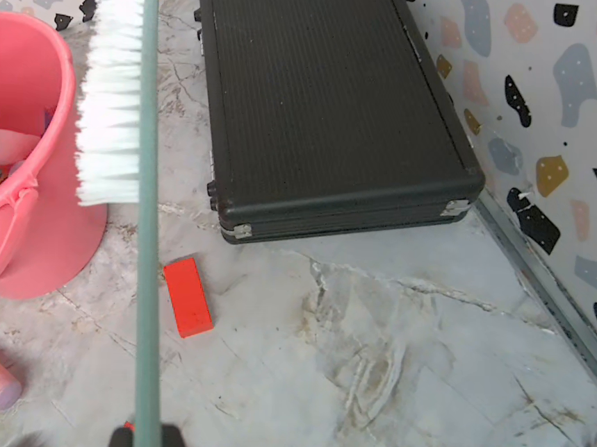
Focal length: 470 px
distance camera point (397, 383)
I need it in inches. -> The estimated depth of point (397, 383) from the camera is 15.9 inches.
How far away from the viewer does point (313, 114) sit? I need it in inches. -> Point (313, 114) sits 17.4 inches from the camera.
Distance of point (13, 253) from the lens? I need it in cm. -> The distance between the lens and point (13, 253) is 29.1 centimeters.
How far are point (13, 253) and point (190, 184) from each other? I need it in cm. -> Straight-line distance, point (13, 253) to point (190, 184): 21.2 centimeters.
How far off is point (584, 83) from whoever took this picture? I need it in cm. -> The distance between the lens and point (584, 83) is 41.4 centimeters.
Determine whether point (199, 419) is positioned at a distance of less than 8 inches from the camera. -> No.
